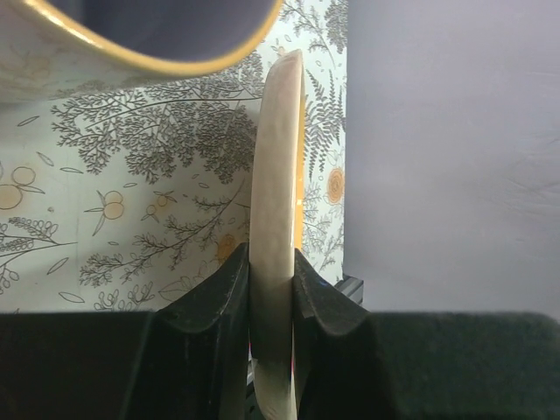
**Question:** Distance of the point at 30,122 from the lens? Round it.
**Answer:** 14 cm

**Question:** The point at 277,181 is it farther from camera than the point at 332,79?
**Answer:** no

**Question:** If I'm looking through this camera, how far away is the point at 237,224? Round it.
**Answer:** 26 cm

